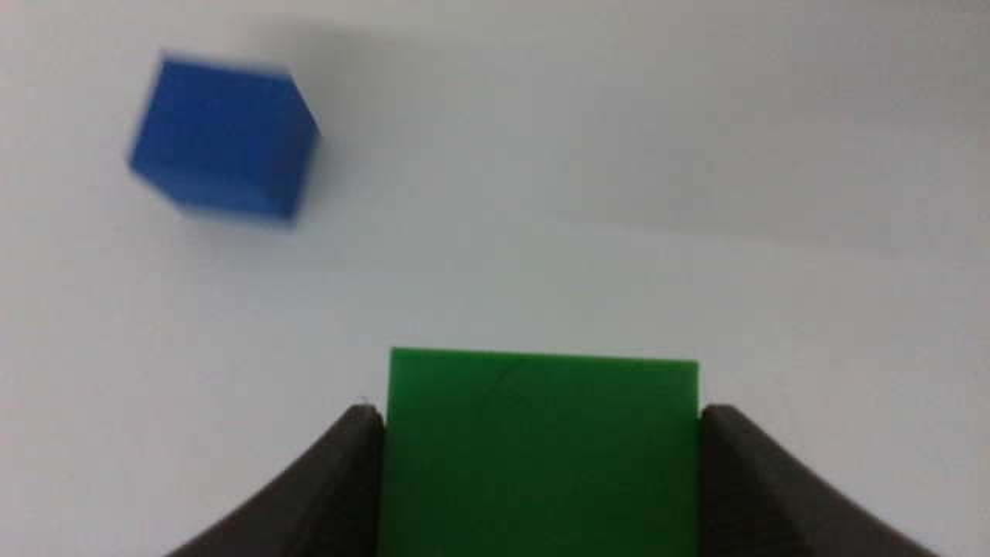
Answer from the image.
[request] At what distance from the camera does the blue cube at <225, 141> appear (centimetres)? Format: JSON
[reply] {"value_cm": 25.9}
[request] Could a parallel gripper set to 3 centimeters close around the blue cube at <225, 141>? Format: JSON
[reply] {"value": false}
[request] How far does the camera sit from the green cube at <542, 443> (centimetres)? Format: JSON
[reply] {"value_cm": 10.4}
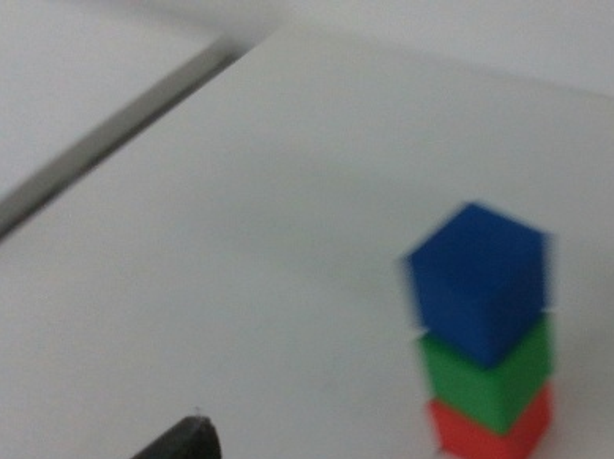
[request] At what distance from the camera does the blue cube at <477, 270> appear (centimetres)? Format: JSON
[reply] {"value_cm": 31.4}
[request] How far does the camera sit from the green cube at <488, 393> (centimetres)? Format: JSON
[reply] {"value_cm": 34.7}
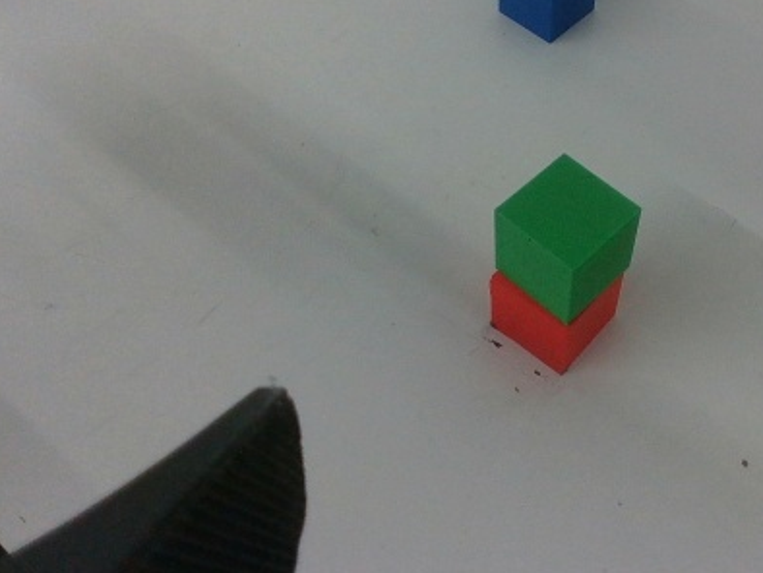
[request] At what distance from the camera does the green cube appear (centimetres)? Format: JSON
[reply] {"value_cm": 39.7}
